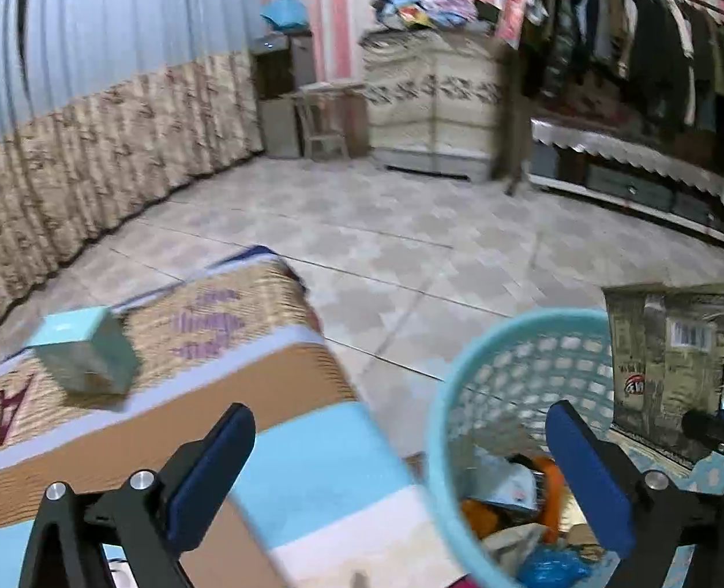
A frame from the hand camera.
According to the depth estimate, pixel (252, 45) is 7 feet from the camera.
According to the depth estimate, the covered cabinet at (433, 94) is 5 feet from the camera.
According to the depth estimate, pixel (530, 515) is 1 foot from the camera.
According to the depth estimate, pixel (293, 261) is 4 feet from the camera.
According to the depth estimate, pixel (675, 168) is 4 feet from the camera.
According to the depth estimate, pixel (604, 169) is 5 feet from the camera.
